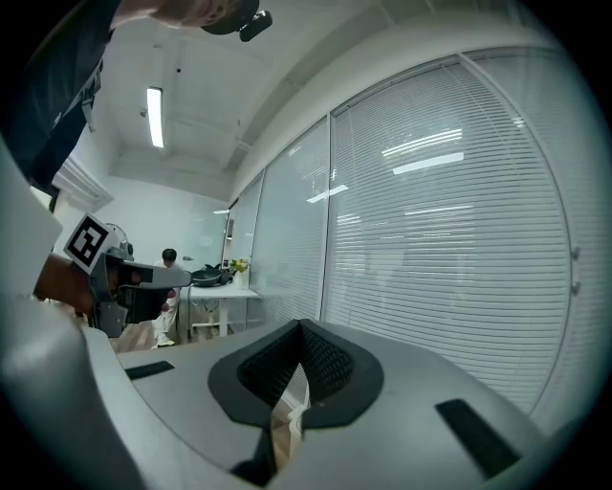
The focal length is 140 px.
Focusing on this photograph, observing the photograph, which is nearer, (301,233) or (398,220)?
(398,220)

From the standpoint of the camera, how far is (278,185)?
46.53 inches

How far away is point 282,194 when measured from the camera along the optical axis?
1.119 m

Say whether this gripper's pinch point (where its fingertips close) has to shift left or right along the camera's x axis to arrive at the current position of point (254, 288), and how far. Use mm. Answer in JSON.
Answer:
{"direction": "left", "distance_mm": 464}

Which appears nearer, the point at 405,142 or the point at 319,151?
the point at 405,142

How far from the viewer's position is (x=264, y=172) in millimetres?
1413

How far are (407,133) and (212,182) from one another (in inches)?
102.66

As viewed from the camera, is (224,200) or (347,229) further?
(224,200)

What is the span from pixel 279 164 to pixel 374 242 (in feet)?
3.680

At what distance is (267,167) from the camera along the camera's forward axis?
1.407m

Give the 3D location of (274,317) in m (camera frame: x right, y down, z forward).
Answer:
(-0.228, 0.537, 0.982)

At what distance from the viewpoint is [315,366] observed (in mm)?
72

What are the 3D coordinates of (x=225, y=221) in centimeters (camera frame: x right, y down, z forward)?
(-132.6, -37.0, 217.7)

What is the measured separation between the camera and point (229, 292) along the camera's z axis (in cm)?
102.7

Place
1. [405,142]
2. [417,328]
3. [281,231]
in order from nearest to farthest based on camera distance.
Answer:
1. [417,328]
2. [405,142]
3. [281,231]

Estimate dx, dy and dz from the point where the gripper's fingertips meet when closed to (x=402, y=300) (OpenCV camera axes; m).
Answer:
(0.352, 0.152, 0.338)

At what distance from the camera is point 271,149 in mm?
1377

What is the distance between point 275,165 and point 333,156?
720mm

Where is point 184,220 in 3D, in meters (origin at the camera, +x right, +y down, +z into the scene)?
(-1.820, -0.351, 1.769)

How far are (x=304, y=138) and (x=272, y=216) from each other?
69.9cm

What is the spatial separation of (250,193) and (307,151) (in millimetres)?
991

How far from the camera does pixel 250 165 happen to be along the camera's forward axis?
5.890 ft

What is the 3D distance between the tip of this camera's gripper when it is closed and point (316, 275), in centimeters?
66.8

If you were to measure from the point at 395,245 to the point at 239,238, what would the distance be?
1.684 m

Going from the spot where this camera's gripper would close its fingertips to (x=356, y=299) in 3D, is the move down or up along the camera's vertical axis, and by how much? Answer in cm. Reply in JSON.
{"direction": "down", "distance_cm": 18.5}

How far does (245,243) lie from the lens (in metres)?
1.541

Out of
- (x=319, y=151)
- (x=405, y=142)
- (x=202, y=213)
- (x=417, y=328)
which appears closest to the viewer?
(x=417, y=328)
